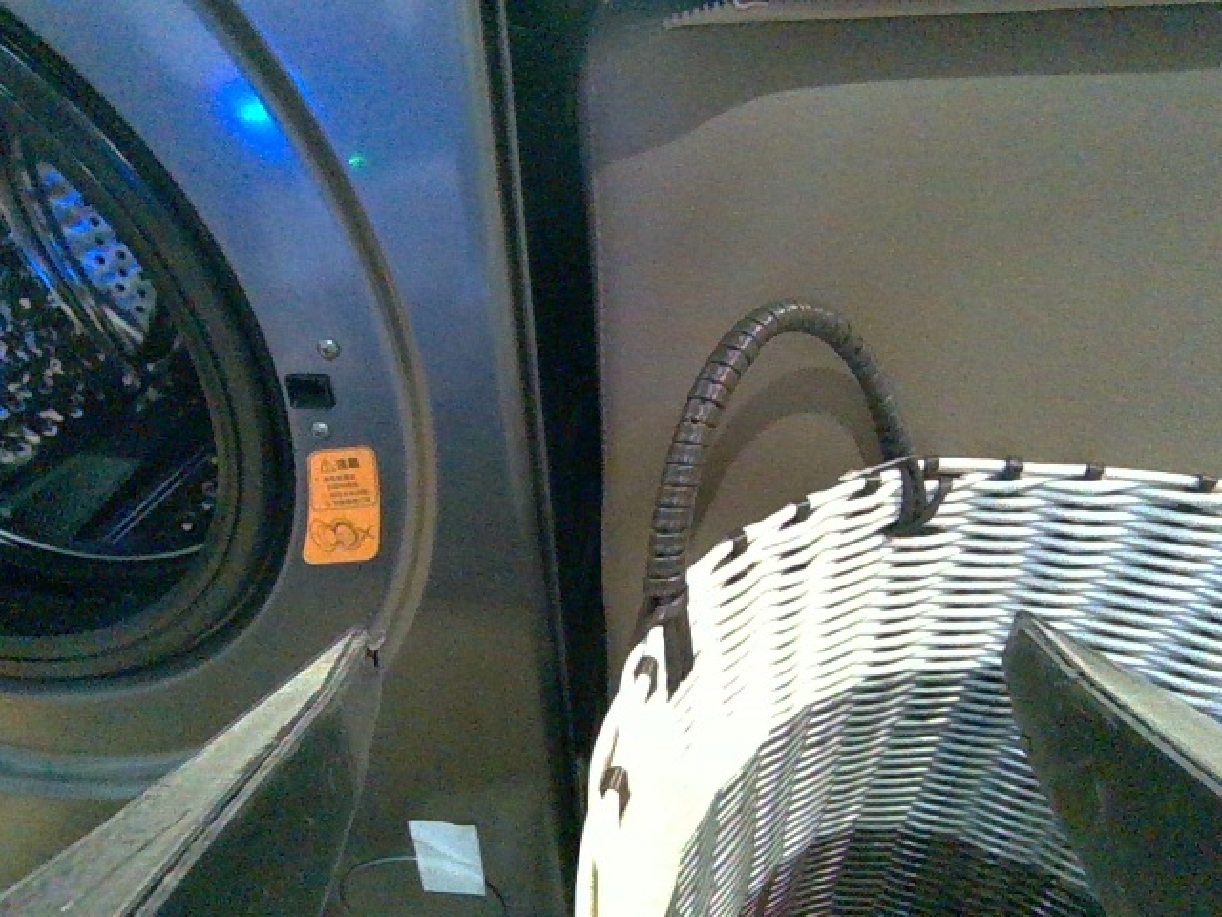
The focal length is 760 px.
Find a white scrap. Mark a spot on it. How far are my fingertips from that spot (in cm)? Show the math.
Where the fingertips would meet: at (672, 638), depth ≈ 10.0 cm
White scrap: at (449, 856), depth ≈ 44.7 cm
Ahead = object depth − fingertip depth = 44.7 − 10.0 = 34.7 cm
Right of the fingertips ≈ -10.4 cm
Down from the fingertips ≈ 20.8 cm
Straight-line distance = √(ahead² + right² + down²) = √(34.7² + (-10.4)² + 20.8²) = 41.8 cm
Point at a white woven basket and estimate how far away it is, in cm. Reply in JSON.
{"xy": [841, 669], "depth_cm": 34.8}
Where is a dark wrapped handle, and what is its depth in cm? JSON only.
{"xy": [705, 398], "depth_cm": 23.0}
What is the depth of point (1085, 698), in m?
0.084
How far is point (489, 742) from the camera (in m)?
0.399
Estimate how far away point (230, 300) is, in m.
0.297
